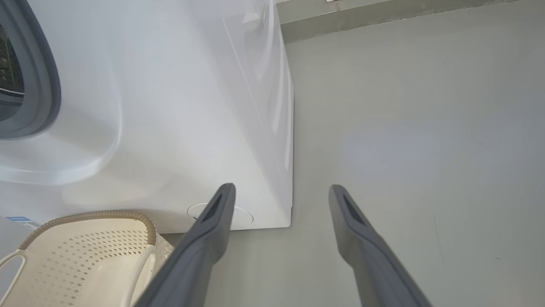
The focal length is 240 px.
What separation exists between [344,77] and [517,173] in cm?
45.0

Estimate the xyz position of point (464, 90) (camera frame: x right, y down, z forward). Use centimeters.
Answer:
(44.8, -14.7, 54.1)

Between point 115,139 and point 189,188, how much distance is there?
10.5 centimetres

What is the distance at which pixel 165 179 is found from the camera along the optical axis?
30.6cm

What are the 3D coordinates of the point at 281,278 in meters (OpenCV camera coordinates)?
(0.015, 0.197, 0.376)

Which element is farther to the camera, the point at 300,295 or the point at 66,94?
the point at 300,295

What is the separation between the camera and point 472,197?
0.380 metres

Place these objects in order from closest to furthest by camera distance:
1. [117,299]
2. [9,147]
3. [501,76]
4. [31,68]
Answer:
[31,68], [9,147], [117,299], [501,76]

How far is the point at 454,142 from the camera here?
1.497ft

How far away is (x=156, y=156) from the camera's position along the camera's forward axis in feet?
0.880

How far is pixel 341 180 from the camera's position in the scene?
18.39 inches

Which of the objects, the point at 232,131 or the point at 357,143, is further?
the point at 357,143

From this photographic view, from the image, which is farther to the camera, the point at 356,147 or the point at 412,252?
the point at 356,147

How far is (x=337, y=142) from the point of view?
1.764 ft

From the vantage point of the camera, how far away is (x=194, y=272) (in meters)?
0.064

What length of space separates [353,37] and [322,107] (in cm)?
40.0

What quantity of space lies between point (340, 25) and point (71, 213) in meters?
0.958

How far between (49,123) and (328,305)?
42.4cm

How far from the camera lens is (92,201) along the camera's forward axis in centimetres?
36.9

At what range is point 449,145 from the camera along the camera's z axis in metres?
0.455

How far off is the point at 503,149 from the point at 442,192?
15.4cm

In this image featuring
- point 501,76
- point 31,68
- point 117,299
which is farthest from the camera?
point 501,76

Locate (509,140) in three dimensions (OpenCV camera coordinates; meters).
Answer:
(0.444, -0.025, 0.427)
